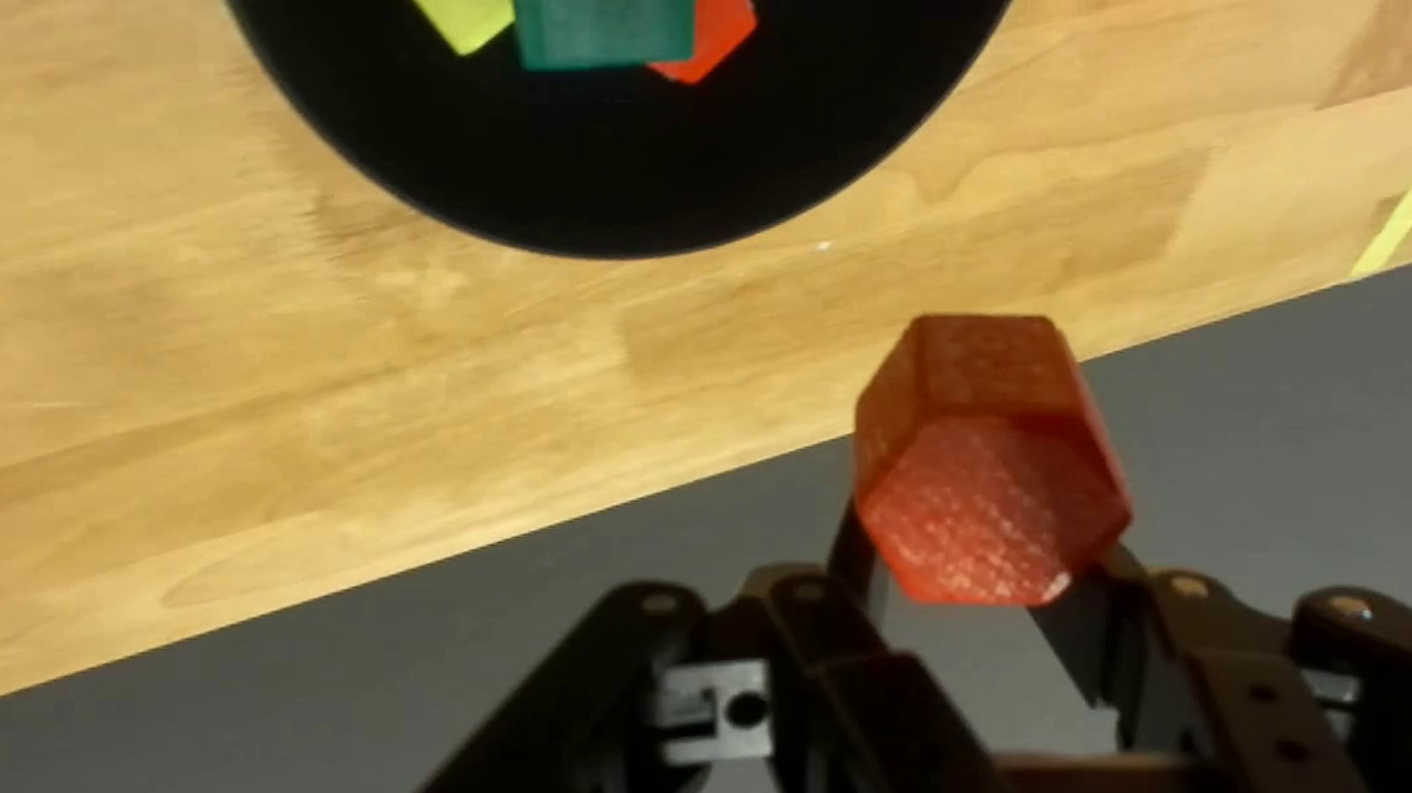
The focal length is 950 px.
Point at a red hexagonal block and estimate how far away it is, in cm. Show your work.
Pixel: (992, 496)
Edges: (992, 317), (992, 605)
Span in the image = 605 - 317 = 288 px
Physical span: about 4.4 cm
Depth = focal length * physical span / span in the image = 950 * 4.4 / 288 = 14.5 cm
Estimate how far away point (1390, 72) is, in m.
0.413
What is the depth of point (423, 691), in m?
0.694
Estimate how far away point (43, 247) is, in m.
0.268
